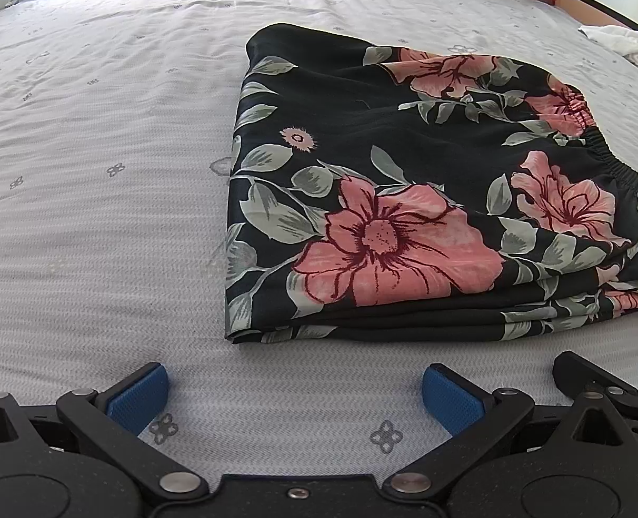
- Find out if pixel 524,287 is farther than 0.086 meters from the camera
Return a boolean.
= True
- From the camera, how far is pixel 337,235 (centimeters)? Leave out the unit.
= 18.6
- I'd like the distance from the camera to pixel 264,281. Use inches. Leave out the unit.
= 6.2
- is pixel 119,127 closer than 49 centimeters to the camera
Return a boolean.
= True
